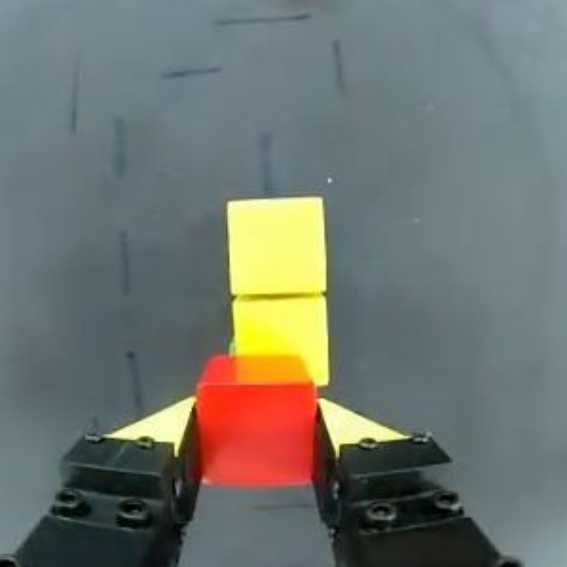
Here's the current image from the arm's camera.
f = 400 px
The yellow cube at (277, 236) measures 3 centimeters across.
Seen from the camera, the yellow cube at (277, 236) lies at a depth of 13 centimeters.
